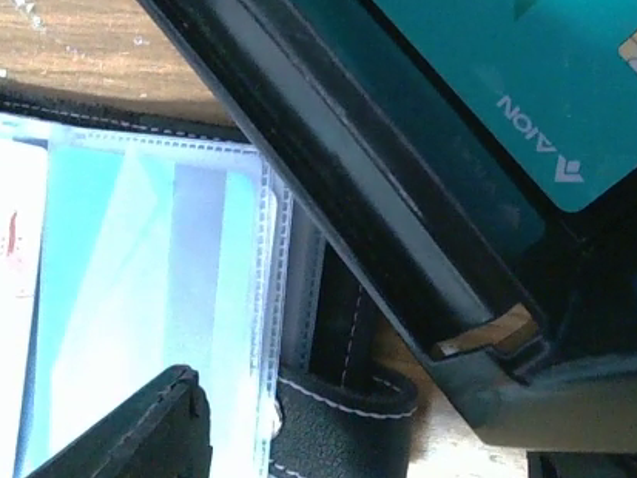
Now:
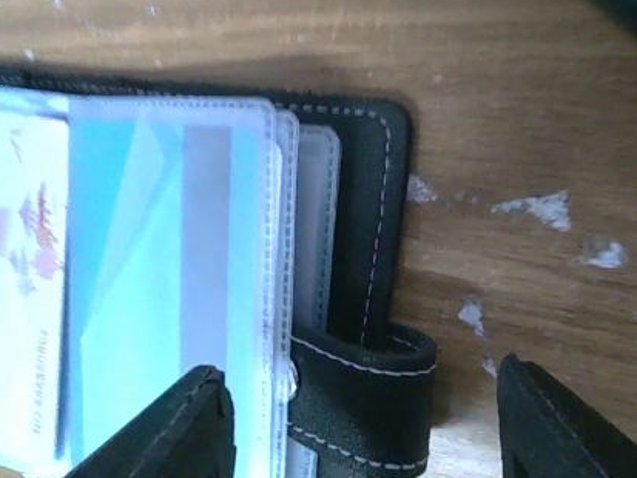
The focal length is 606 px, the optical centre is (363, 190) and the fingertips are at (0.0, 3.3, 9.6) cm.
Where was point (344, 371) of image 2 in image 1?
[330, 412]
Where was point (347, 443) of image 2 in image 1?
out of view
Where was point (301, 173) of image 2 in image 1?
[295, 220]
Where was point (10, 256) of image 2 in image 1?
out of view
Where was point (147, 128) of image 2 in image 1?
[135, 164]
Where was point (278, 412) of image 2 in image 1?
[260, 450]
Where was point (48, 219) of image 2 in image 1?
[19, 246]
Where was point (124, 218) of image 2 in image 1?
[106, 251]
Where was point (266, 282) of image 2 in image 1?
[254, 324]
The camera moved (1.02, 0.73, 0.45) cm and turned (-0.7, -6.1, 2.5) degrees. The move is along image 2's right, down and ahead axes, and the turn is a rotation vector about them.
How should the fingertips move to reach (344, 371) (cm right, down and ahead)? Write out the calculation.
In image 1: (330, 412)
Lens distortion: small
Without the rotation = (330, 412) rotated by (0.7, 6.1, -2.5) degrees = (404, 404)
Parallax in x = 404 - 344 = 60 px
Pixels from centre = 404 - 363 = 41 px
Depth = (focal length × move right - pixels from centre × move ahead) / parallax = (606 × 1.02 - 41 × 0.45) / 60 = (618.12 - 18.45) / 60 = 599.67 / 60 = 10.0 cm
Right of the camera = (x - centre x) × depth / focal length = (344 - 363) × 10.0 / 606 = -0.3 cm
Down from the camera = (y - centre y) × depth / focal length = (371 - 190) × 10.0 / 606 = 3.0 cm
Offset = (right, down, depth) - fingertips = (-0.3, 3.0, 10.0) - (0.0, 3.3, 9.6) = (-0.3, -0.3, 0.4) cm
Would closing now pinch that exact spot? maybe
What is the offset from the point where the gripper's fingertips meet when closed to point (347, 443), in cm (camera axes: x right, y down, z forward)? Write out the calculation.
In image 1: out of view, so can't triangulate
Estimated depth ≈ 10.3 cm
Right of the camera = (x - centre x) × depth / focal length = (347 - 363) × 10.3 / 606 = -0.3 cm
Down from the camera = (y - centre y) × depth / focal length = (443 - 190) × 10.3 / 606 = 4.3 cm
Offset = (right, down, depth) - fingertips = (-0.3, 4.3, 10.3) - (0.0, 3.3, 9.6) = (-0.3, 1.0, 0.7) cm
Would closing now pinch that exact spot? maybe
